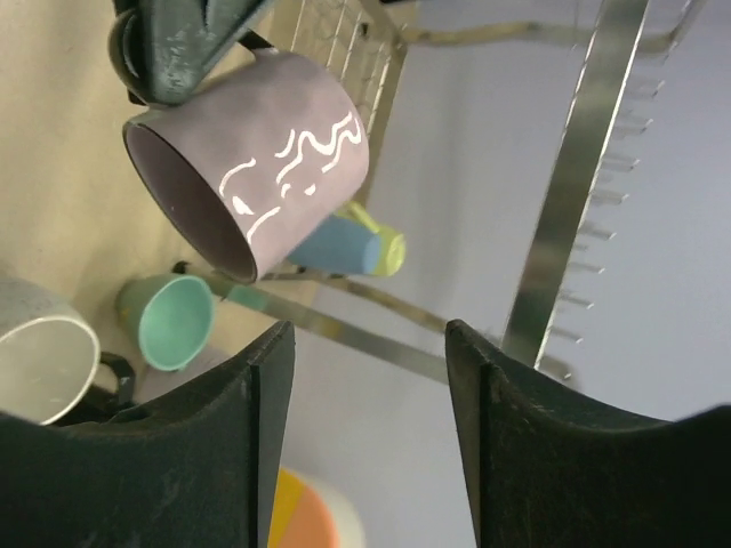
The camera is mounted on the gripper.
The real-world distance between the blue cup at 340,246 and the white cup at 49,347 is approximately 30.8 cm.
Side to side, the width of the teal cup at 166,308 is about 8.5 cm.
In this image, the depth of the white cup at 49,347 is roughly 32.1 cm.
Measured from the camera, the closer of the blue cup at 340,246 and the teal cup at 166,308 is the teal cup.
